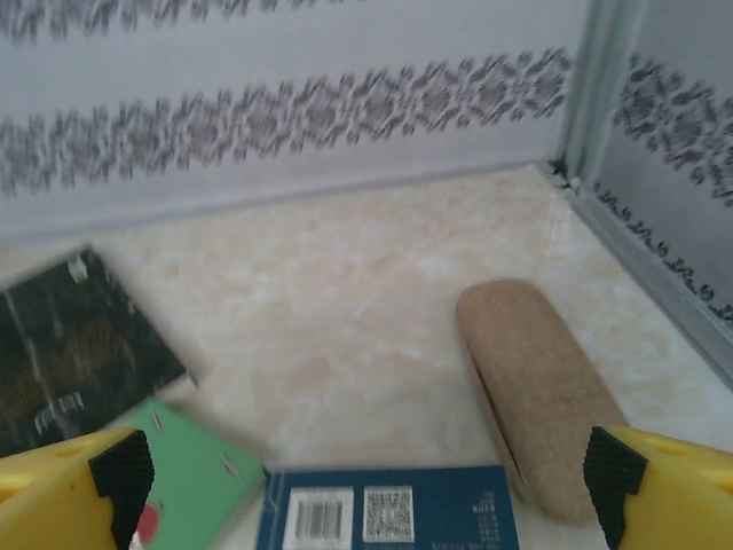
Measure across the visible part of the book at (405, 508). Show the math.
Actual size ≈ 12.6 cm
Edges: (263, 508), (511, 508)
Size in pixels = 511 - 263 = 248 px
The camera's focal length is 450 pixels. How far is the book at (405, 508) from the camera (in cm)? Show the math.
Distance from the camera = focal length · actual size / size in pixels = 450 · 12.6 / 248 = 22.9 cm
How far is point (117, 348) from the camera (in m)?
0.315
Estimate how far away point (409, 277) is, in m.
0.369
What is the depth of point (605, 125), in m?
0.468
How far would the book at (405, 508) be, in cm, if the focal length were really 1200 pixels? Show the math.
Distance from the camera = focal length · actual size / size in pixels = 1200 · 12.6 / 248 = 61.0 cm
